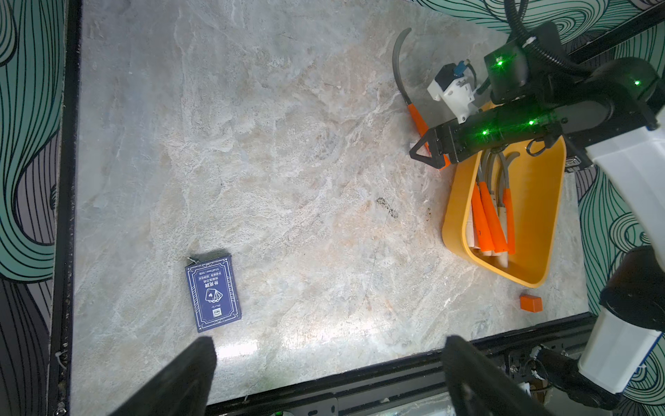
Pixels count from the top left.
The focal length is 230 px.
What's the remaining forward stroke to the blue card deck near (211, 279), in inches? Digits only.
7.9
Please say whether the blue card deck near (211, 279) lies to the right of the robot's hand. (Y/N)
N.
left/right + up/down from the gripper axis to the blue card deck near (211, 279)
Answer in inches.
left 6.7, down 5.8
